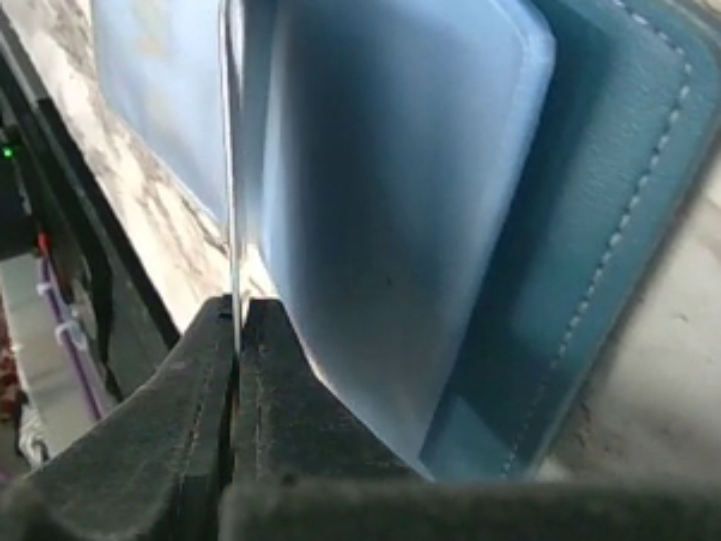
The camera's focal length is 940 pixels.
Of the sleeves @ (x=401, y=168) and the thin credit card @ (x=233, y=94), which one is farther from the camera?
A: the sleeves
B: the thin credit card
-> B
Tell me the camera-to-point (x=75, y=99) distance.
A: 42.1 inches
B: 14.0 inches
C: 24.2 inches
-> B
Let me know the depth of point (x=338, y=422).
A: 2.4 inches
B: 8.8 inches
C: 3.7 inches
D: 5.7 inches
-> C
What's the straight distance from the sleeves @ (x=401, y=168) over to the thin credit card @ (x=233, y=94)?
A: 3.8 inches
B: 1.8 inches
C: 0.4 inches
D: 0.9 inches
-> B
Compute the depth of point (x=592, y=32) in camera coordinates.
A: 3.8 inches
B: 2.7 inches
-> A
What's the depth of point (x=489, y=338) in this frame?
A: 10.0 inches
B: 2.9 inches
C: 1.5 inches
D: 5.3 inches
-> D
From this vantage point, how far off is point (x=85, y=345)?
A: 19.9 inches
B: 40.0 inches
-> A
